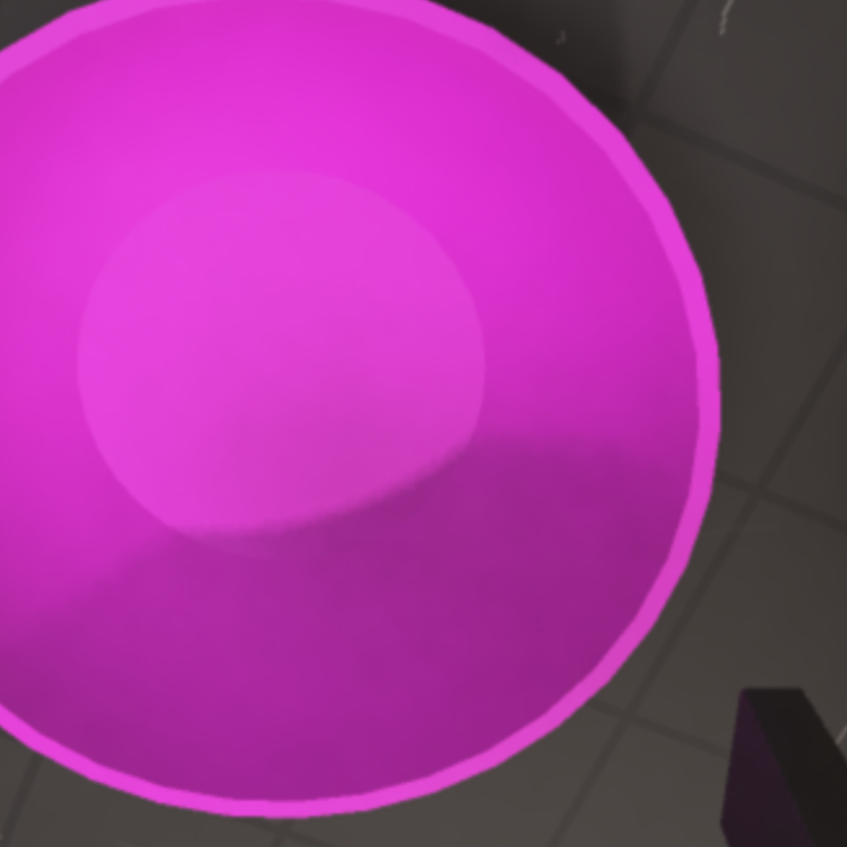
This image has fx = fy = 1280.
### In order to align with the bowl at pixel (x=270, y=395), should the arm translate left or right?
Left

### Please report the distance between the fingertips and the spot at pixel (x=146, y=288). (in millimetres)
104 millimetres

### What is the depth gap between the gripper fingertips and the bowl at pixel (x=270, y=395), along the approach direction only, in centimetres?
9.5 centimetres

